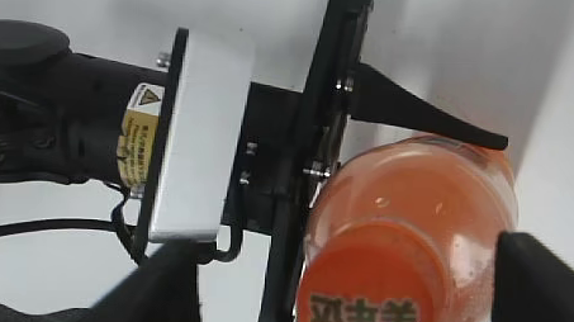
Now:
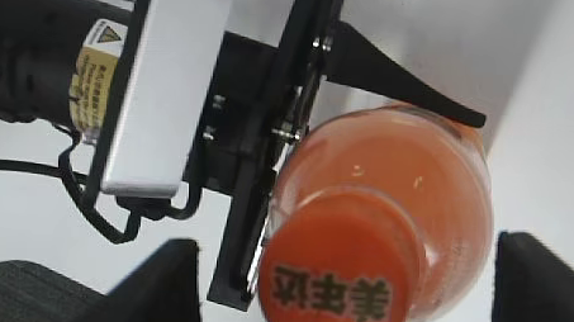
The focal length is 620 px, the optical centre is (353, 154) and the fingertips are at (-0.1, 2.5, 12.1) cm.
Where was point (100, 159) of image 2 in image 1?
[146, 211]
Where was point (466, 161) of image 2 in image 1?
[486, 185]
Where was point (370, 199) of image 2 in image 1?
[394, 227]
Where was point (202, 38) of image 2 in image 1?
[228, 95]
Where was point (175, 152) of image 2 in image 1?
[213, 199]
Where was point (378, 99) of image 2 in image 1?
[404, 132]
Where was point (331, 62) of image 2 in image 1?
[354, 102]
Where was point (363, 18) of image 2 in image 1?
[384, 58]
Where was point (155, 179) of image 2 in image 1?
[196, 225]
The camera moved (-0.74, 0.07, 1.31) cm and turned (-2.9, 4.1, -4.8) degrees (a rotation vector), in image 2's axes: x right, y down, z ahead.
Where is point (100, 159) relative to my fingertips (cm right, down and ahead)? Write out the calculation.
In image 1: (146, 211)
Lens distortion: small
Without the rotation = (146, 211) rotated by (2.9, -4.1, 4.8) degrees = (93, 161)
Shift in x = 93 - 100 = -7 px, too small to triangulate
Depth: about 18.2 cm
Right of the camera = (x - centre x) * depth / focal length = (100 - 353) * 18.2 / 620 = -7.4 cm
Down from the camera = (y - centre y) * depth / focal length = (159 - 154) * 18.2 / 620 = 0.1 cm
Offset = (right, down, depth) - fingertips = (-7.4, 0.1, 18.2) - (-0.1, 2.5, 12.1) = (-7.3, -2.4, 6.1) cm
Between the fingers? no
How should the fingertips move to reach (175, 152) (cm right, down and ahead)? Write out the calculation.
In image 1: (213, 199)
Lens distortion: small
Without the rotation = (213, 199) rotated by (2.9, -4.1, 4.8) degrees = (164, 154)
Shift in x = 164 - 175 = -11 px
Pixels from centre = 164 - 353 = -189 px
Depth = (focal length * move right - pixels from centre * move ahead) / shift = (620 * (-0.74) - (-189) * 1.31) / (-11) = (-458.8 - (-247.59)) / (-11) = -211.21 / (-11) = 19.2 cm
Right of the camera = (x - centre x) * depth / focal length = (175 - 353) * 19.2 / 620 = -5.5 cm
Down from the camera = (y - centre y) * depth / focal length = (152 - 154) * 19.2 / 620 = -0.1 cm
Offset = (right, down, depth) - fingertips = (-5.5, -0.1, 19.2) - (-0.1, 2.5, 12.1) = (-5.4, -2.6, 7.1) cm
Between the fingers? no
